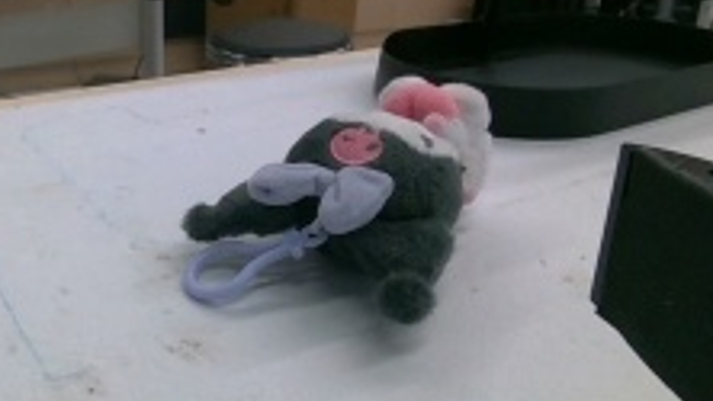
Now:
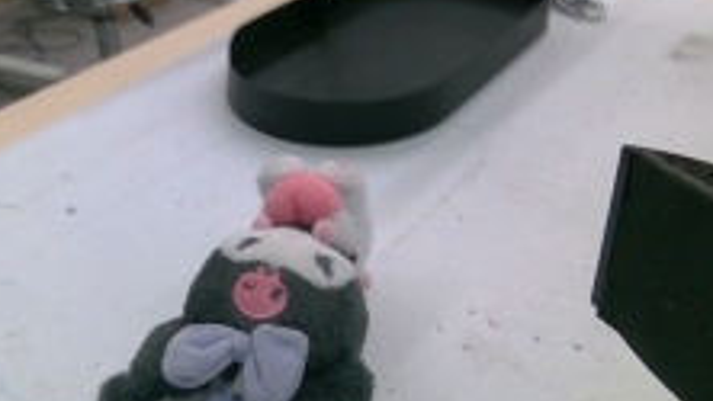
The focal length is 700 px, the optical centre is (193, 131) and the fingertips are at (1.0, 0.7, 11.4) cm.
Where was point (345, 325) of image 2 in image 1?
[435, 187]
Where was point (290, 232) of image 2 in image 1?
[400, 118]
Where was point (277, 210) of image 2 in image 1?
[392, 106]
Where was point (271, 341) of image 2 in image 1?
[357, 176]
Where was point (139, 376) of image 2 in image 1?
[225, 203]
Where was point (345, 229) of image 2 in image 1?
[456, 131]
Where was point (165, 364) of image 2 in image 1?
[251, 180]
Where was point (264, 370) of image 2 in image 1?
[344, 194]
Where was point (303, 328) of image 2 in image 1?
[391, 174]
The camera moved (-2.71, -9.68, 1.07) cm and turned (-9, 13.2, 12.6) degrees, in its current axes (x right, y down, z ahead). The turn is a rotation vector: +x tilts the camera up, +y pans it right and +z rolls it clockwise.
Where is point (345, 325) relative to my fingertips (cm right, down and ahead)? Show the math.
Same point in image 1: (435, 187)
Lens distortion: small
Without the rotation = (435, 187) rotated by (9, -13.2, -12.6) degrees = (261, 43)
Disparity in y = 43 - 325 = -282 px
Pixels from centre = 43 - 131 = -88 px
Depth = (focal length * move down - pixels from centre * move ahead) / disparity = (700 * (-9.68) - (-88) * 1.07) / (-282) = (-6776 - (-94.16)) / (-282) = -6681.84 / (-282) = 23.7 cm
Right of the camera = (x - centre x) * depth / focal length = (345 - 193) * 23.7 / 700 = 5.1 cm
Down from the camera = (y - centre y) * depth / focal length = (325 - 131) * 23.7 / 700 = 6.6 cm
From the fingertips = (right, down, depth) - fingertips = (5.1, 6.6, 23.7) - (1.0, 0.7, 11.4) = (4.1, 5.9, 12.3) cm
Between the fingers? no
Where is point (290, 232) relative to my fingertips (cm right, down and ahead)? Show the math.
Same point in image 1: (400, 118)
Lens distortion: small
Without the rotation = (400, 118) rotated by (9, -13.2, -12.6) degrees = (217, -17)
Disparity in y = -17 - 232 = -249 px
Pixels from centre = -17 - 131 = -148 px
Depth = (focal length * move down - pixels from centre * move ahead) / disparity = (700 * (-9.68) - (-148) * 1.07) / (-249) = (-6776 - (-158.36)) / (-249) = -6617.64 / (-249) = 26.6 cm
Right of the camera = (x - centre x) * depth / focal length = (290 - 193) * 26.6 / 700 = 3.7 cm
Down from the camera = (y - centre y) * depth / focal length = (232 - 131) * 26.6 / 700 = 3.8 cm
From the fingertips = (right, down, depth) - fingertips = (3.7, 3.8, 26.6) - (1.0, 0.7, 11.4) = (2.7, 3.1, 15.2) cm
Between the fingers? no
